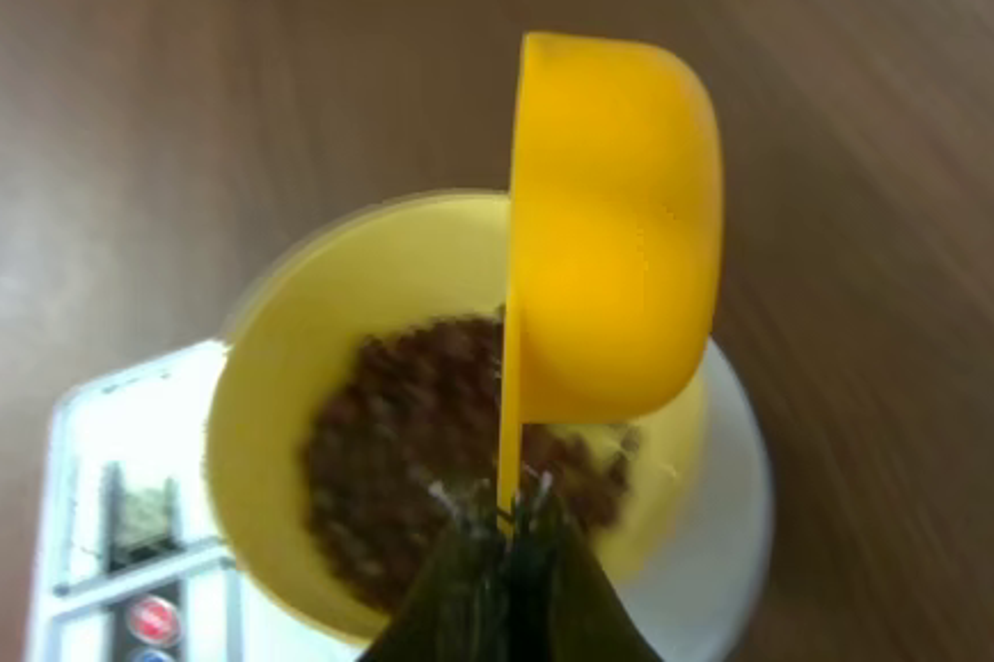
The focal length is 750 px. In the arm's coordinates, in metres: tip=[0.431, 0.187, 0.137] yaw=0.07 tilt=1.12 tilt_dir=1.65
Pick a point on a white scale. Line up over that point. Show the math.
White scale: pixel (145, 596)
Going straight down, the gripper lands: below the image
Error right in the image ≈ -0.114 m
Error up in the image ≈ 0.024 m
Image right, in the arm's axes = (cos(yaw), sin(yaw)) = (cos(0.07), sin(0.07)) = (0.998, 0.070)
Image up, in the arm's axes = (-sin(yaw), cos(yaw)) = (-0.070, 0.998)
Move = error right × image right + error up × image up = -0.114 × (0.998, 0.070) + 0.024 × (-0.070, 0.998) = (-0.115, 0.016) m
Goal = tip + move = (0.431, 0.187) + (-0.115, 0.016) = (0.316, 0.203) m
Distance to move = √((-0.115)² + 0.016²) = 0.116 m
Lined up already (within 0.02 m)? 0.116 ≥ 0.02, so no
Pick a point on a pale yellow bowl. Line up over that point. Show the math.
Pale yellow bowl: pixel (404, 264)
Going straight down, the gripper lands: below the image
Error right in the image ≈ -0.038 m
Error up in the image ≈ 0.104 m
Image right, in the arm's axes = (cos(yaw), sin(yaw)) = (cos(0.07), sin(0.07)) = (0.998, 0.070)
Image up, in the arm's axes = (-sin(yaw), cos(yaw)) = (-0.070, 0.998)
Move = error right × image right + error up × image up = -0.038 × (0.998, 0.070) + 0.104 × (-0.070, 0.998) = (-0.045, 0.101) m
Goal = tip + move = (0.431, 0.187) + (-0.045, 0.101) = (0.386, 0.288) m
Distance to move = √((-0.045)² + 0.101²) = 0.111 m
Lined up already (within 0.02 m)? 0.111 ≥ 0.02, so no
